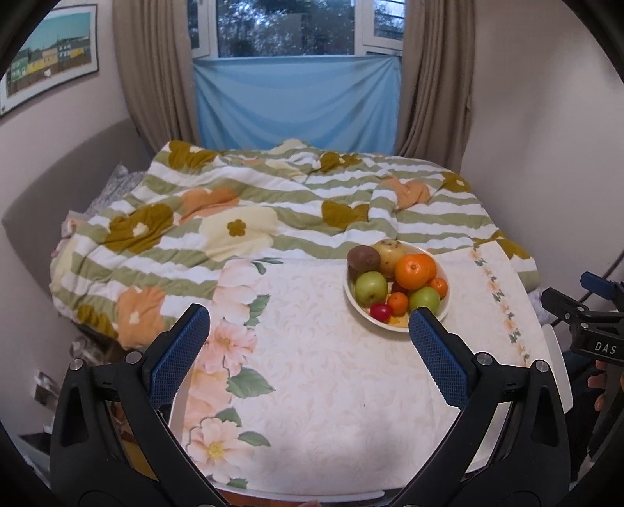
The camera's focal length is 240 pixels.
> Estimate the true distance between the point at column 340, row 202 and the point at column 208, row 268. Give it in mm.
562 mm
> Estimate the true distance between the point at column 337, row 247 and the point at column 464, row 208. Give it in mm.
641 mm
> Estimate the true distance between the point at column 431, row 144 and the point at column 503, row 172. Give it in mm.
578 mm
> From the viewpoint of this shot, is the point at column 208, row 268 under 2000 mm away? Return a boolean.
True
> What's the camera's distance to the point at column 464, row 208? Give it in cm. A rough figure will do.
89 cm
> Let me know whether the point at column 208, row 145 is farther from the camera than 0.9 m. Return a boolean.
True
